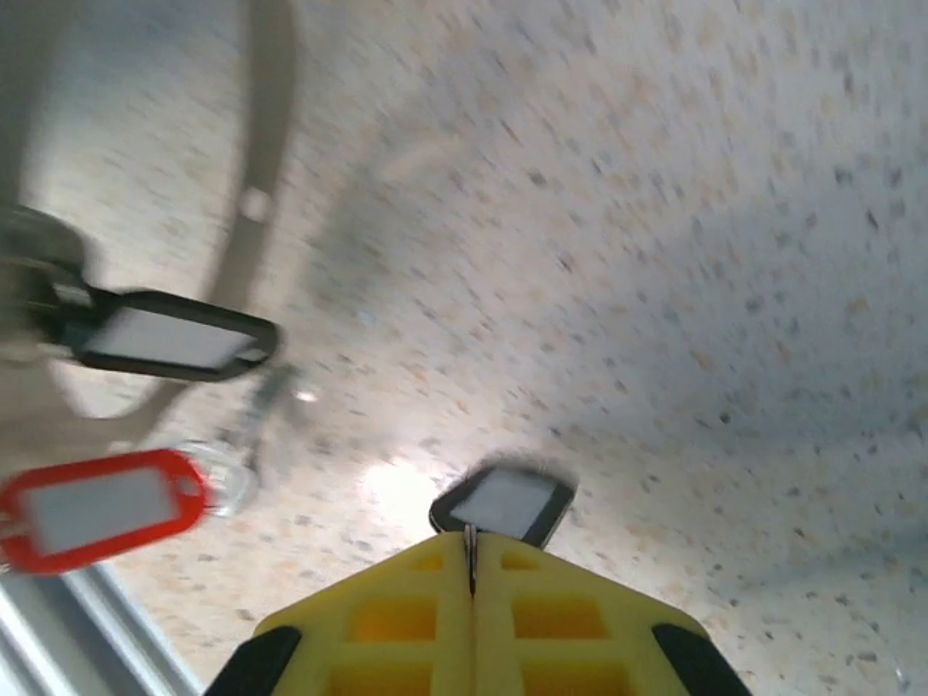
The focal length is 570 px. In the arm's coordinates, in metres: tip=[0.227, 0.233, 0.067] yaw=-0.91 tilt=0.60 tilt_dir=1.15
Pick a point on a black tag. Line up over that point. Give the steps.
Black tag: pixel (503, 500)
Going straight down, the gripper lands at: (529, 511)
Error right in the image ≈ -0.007 m
Error up in the image ≈ 0.002 m
Image right, in the arm's axes = (cos(yaw), sin(yaw)) = (cos(-0.91), sin(-0.91)) = (0.614, -0.790)
Image up, in the arm's axes = (-sin(yaw), cos(yaw)) = (0.790, 0.614)
Move = error right × image right + error up × image up = -0.007 × (0.614, -0.790) + 0.002 × (0.790, 0.614) = (-0.003, 0.007) m
Goal = tip + move = (0.227, 0.233) + (-0.003, 0.007) = (0.224, 0.240) m
Length of the move = √((-0.003)² + 0.007²) = 0.008 m
Lined up before the move (within 0.02 m)? 0.008 < 0.02, so yes
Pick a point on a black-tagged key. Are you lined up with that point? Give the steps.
Black-tagged key: pixel (174, 337)
Going straight down, the gripper lands at: (529, 511)
Error right in the image ≈ -0.071 m
Error up in the image ≈ 0.041 m
Image right, in the arm's axes = (cos(yaw), sin(yaw)) = (cos(-0.91), sin(-0.91)) = (0.614, -0.790)
Image up, in the arm's axes = (-sin(yaw), cos(yaw)) = (0.790, 0.614)
Move = error right × image right + error up × image up = -0.071 × (0.614, -0.790) + 0.041 × (0.790, 0.614) = (-0.011, 0.081) m
Goal = tip + move = (0.227, 0.233) + (-0.011, 0.081) = (0.216, 0.314) m
Length of the move = √((-0.011)² + 0.081²) = 0.082 m
Lined up (within 0.02 m)? 0.082 ≥ 0.02, so no
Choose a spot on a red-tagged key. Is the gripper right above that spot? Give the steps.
Red-tagged key: pixel (99, 508)
Going straight down, the gripper lands at: (529, 511)
Error right in the image ≈ -0.086 m
Error up in the image ≈ 0.003 m
Image right, in the arm's axes = (cos(yaw), sin(yaw)) = (cos(-0.91), sin(-0.91)) = (0.614, -0.790)
Image up, in the arm's axes = (-sin(yaw), cos(yaw)) = (0.790, 0.614)
Move = error right × image right + error up × image up = -0.086 × (0.614, -0.790) + 0.003 × (0.790, 0.614) = (-0.050, 0.070) m
Goal = tip + move = (0.227, 0.233) + (-0.050, 0.070) = (0.177, 0.303) m
Length of the move = √((-0.050)² + 0.070²) = 0.086 m
Lined up (within 0.02 m)? 0.086 ≥ 0.02, so no
